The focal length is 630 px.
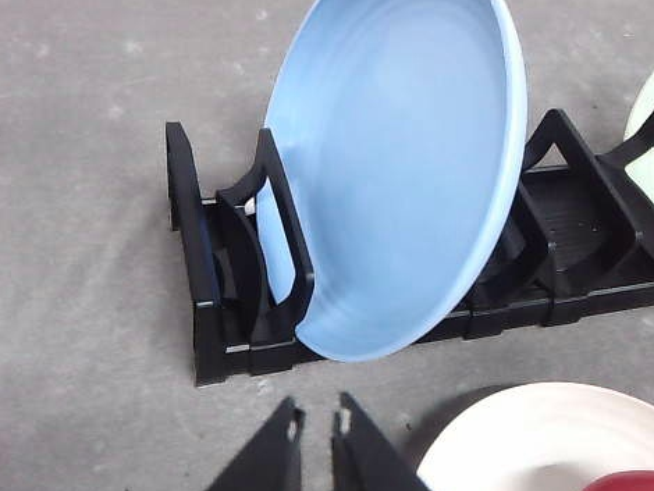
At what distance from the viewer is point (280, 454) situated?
99mm

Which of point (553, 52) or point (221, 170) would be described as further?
point (553, 52)

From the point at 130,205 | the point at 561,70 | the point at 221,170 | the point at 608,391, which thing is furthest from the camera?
the point at 561,70

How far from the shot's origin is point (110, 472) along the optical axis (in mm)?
304

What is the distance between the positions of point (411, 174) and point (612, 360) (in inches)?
7.41

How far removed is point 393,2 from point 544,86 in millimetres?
265

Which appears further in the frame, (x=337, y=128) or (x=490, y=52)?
(x=337, y=128)

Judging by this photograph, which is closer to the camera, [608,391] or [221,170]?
[608,391]

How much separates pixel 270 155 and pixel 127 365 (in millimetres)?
138

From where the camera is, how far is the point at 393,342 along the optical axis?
27.1cm

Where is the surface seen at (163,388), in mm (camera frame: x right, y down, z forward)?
(-87, 76, 334)

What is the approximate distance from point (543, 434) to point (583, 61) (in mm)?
373

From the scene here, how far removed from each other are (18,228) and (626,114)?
1.562 ft

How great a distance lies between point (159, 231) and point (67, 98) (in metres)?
0.140

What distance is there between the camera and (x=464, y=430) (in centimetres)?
32.6

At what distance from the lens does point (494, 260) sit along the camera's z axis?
1.248ft

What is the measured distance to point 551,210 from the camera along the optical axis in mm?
434

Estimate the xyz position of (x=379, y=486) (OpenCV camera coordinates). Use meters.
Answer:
(0.007, 0.034, 0.089)

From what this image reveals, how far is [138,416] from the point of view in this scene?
323 millimetres

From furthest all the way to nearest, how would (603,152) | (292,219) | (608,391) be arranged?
(603,152) > (608,391) > (292,219)

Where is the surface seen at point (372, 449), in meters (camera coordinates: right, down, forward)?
(0.007, 0.033, 0.101)

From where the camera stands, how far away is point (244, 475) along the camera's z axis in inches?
3.64

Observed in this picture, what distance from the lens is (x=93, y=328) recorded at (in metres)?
0.349
